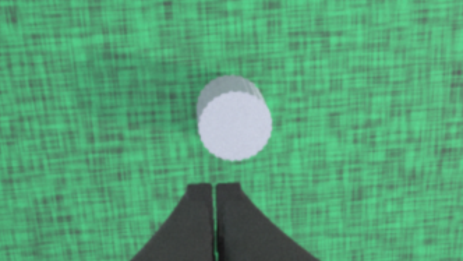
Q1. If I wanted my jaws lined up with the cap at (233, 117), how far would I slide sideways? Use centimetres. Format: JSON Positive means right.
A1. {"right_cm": 1.4}

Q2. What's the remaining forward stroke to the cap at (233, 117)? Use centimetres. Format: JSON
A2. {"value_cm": 13.1}

